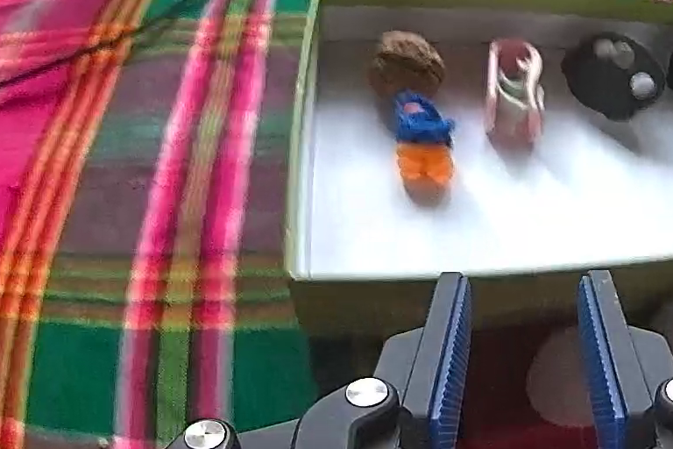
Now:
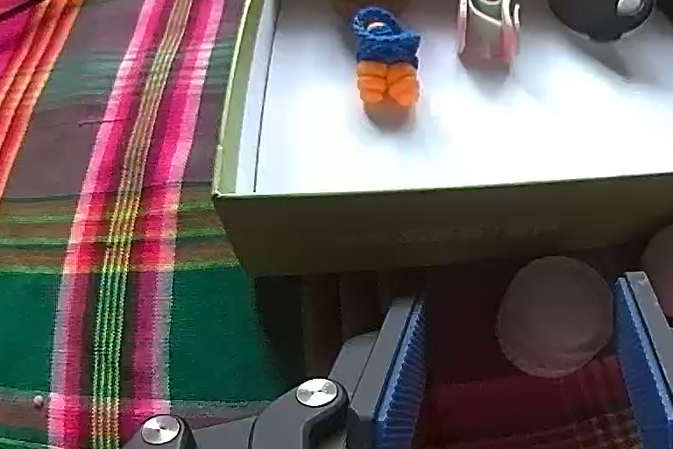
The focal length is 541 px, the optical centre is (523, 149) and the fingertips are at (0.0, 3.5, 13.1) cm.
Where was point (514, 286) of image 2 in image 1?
[542, 353]
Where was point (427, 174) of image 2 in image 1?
[462, 253]
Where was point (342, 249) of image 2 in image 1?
[394, 318]
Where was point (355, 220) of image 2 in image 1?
[410, 298]
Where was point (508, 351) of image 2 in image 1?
[537, 406]
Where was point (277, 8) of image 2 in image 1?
[317, 81]
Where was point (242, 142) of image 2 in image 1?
[301, 221]
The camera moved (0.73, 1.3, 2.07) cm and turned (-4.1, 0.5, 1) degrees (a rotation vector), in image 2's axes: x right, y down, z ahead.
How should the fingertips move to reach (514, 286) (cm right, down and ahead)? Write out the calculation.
Match in image 1: (542, 353)
Lens distortion: too large to triangulate
Depth ~ 12.6 cm
Right of the camera = (x - centre x) * depth / focal length = (514 - 523) * 12.6 / 541 = -0.2 cm
Down from the camera = (y - centre y) * depth / focal length = (286 - 149) * 12.6 / 541 = 3.2 cm
Offset = (right, down, depth) - fingertips = (-0.2, 3.2, 12.6) - (0.0, 3.5, 13.1) = (-0.2, -0.3, -0.5) cm
Would the fingertips close on that exact spot? yes
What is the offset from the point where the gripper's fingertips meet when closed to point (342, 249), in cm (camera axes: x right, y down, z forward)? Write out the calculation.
Match in image 1: (394, 318)
Lens distortion: small
Corrected for the turn = (394, 318) rotated by (4.1, -0.5, -1) degrees = (394, 279)
Disparity in x = 394 - 342 = 52 px
Pixels from centre = 394 - 523 = -129 px
Depth = (focal length * move right - pixels from centre * move ahead) / disparity = (541 * 0.73 - (-129) * 2.07) / 52 = (394.93 - (-267.03)) / 52 = 661.96 / 52 = 12.7 cm
Right of the camera ~ -4.5 cm
Down from the camera ~ 2.5 cm
Offset = (right, down, depth) - fingertips = (-4.5, 2.5, 12.7) - (0.0, 3.5, 13.1) = (-4.5, -1.0, -0.4) cm
Would the fingertips close on that exact spot? maybe
